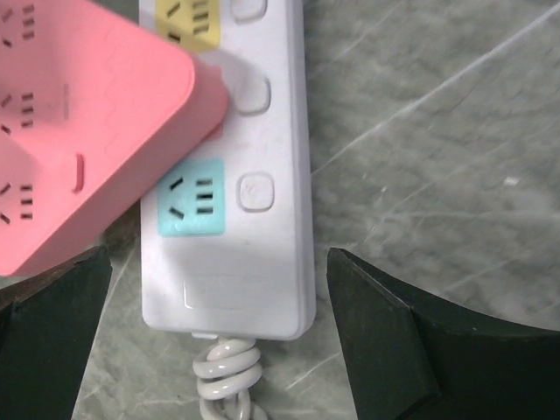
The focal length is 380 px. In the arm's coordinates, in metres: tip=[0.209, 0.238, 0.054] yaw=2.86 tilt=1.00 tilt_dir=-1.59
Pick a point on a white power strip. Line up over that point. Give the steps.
White power strip: at (227, 249)
Going straight down, the gripper lands at: (233, 254)
Gap right in the image ≈ -0.002 m
Gap up in the image ≈ 0.001 m
Image right, in the arm's axes = (cos(yaw), sin(yaw)) = (cos(2.86), sin(2.86)) = (-0.961, 0.278)
Image up, in the arm's axes = (-sin(yaw), cos(yaw)) = (-0.278, -0.961)
Move = gap right · image right + gap up · image up = -0.002 · (-0.961, 0.278) + 0.001 · (-0.278, -0.961) = (0.002, -0.002) m
Goal = tip + move = (0.209, 0.238) + (0.002, -0.002) = (0.211, 0.236) m
Distance to move = √(0.002² + (-0.002)²) = 0.003 m
Lined up before the move (within 0.02 m)? 0.003 < 0.02, so yes
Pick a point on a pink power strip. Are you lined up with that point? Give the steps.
Pink power strip: at (107, 102)
Going straight down, the gripper lands at: (233, 254)
Gap right in the image ≈ -0.042 m
Gap up in the image ≈ 0.062 m
Image right, in the arm's axes = (cos(yaw), sin(yaw)) = (cos(2.86), sin(2.86)) = (-0.961, 0.278)
Image up, in the arm's axes = (-sin(yaw), cos(yaw)) = (-0.278, -0.961)
Move = gap right · image right + gap up · image up = -0.042 · (-0.961, 0.278) + 0.062 · (-0.278, -0.961) = (0.023, -0.071) m
Goal = tip + move = (0.209, 0.238) + (0.023, -0.071) = (0.232, 0.167) m
Distance to move = √(0.023² + (-0.071)²) = 0.075 m
Lined up (within 0.02 m)? 0.075 ≥ 0.02, so no
